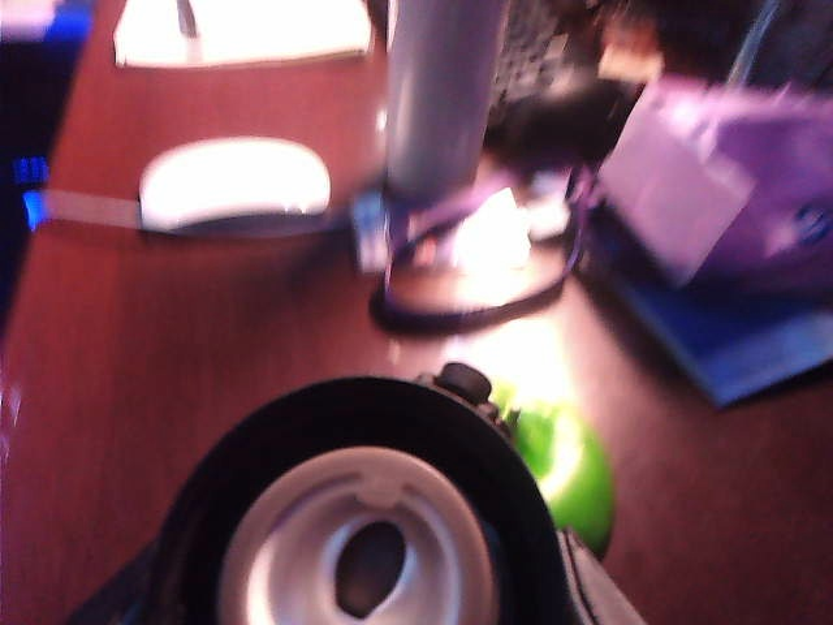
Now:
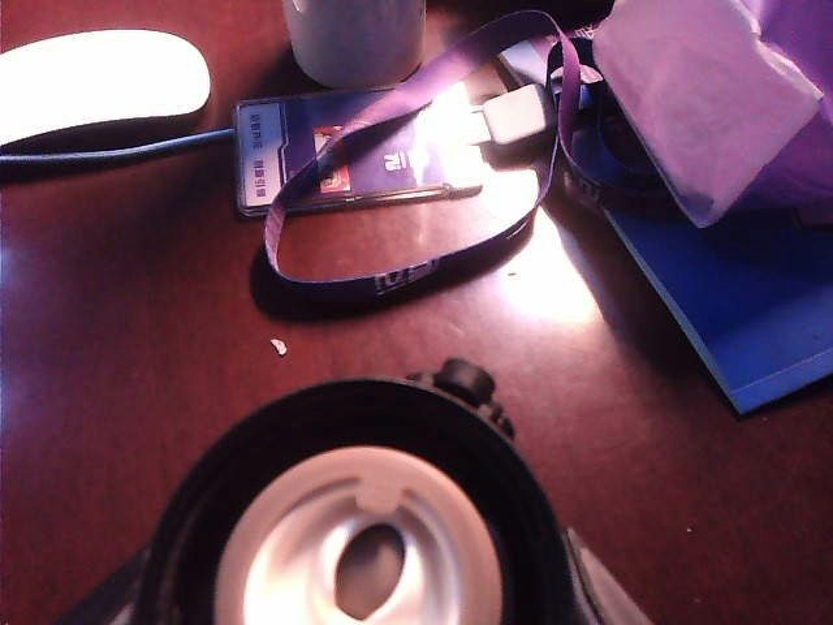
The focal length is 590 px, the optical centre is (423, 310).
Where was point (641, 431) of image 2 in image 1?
[652, 416]
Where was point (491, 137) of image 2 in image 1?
[531, 229]
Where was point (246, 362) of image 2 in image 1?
[371, 362]
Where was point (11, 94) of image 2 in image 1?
[189, 181]
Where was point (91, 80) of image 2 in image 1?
[249, 177]
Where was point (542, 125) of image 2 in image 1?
[567, 223]
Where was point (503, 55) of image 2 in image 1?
[536, 174]
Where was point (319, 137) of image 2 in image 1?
[411, 223]
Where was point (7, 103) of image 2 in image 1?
[187, 187]
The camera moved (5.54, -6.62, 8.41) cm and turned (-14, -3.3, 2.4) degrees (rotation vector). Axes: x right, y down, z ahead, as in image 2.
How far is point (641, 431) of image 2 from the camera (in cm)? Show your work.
Same point in image 1: (652, 416)
Lens distortion: small
Corrected for the turn = (652, 416) rotated by (14, 3.3, -2.4) degrees = (690, 261)
Disparity in y = 261 - 431 = -170 px
Pixels from centre = 261 - 310 = -49 px
Depth = (focal length * move down - pixels from centre * move ahead) / disparity = (590 * (-6.62) - (-49) * 8.41) / (-170) = (-3905.8 - (-412.09)) / (-170) = -3493.71 / (-170) = 20.6 cm
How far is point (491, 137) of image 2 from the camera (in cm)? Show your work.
Same point in image 1: (531, 229)
Lens distortion: small
Corrected for the turn = (531, 229) rotated by (14, 3.3, -2.4) degrees = (568, 66)
Disparity in x = 568 - 491 = 77 px
Pixels from centre = 568 - 423 = 145 px
Depth = (focal length * move right - pixels from centre * move ahead) / disparity = (590 * 5.54 - 145 * 8.41) / 77 = (3268.6 - 1219.45) / 77 = 2049.15 / 77 = 26.6 cm
